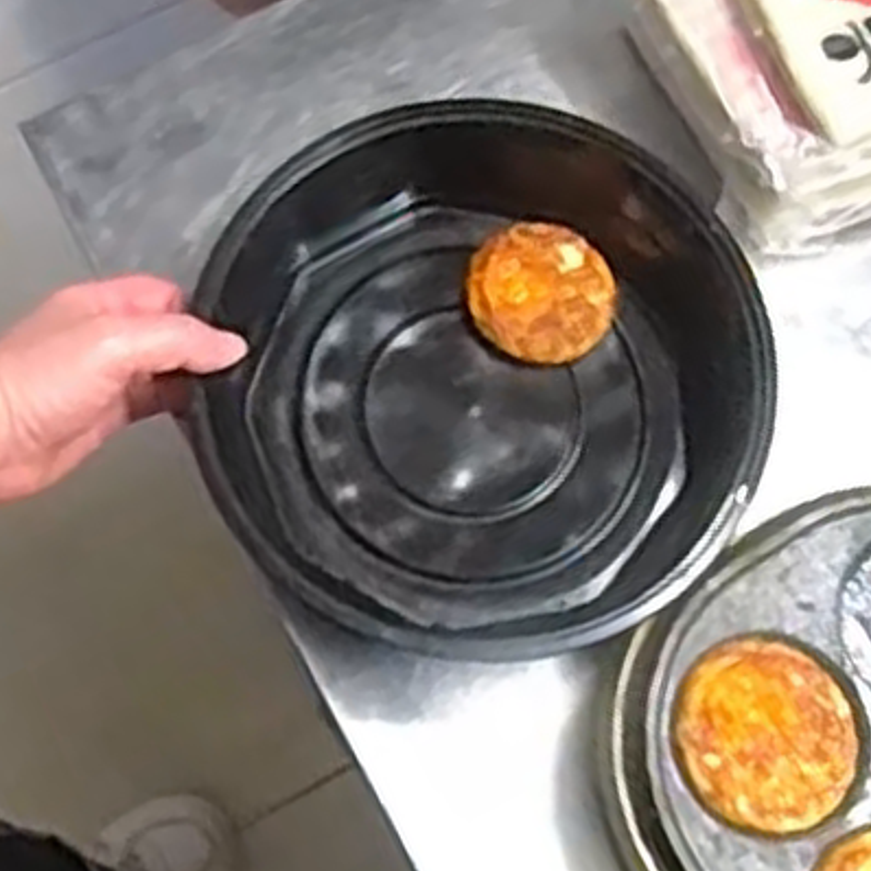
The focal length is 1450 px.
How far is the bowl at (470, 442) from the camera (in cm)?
59.1
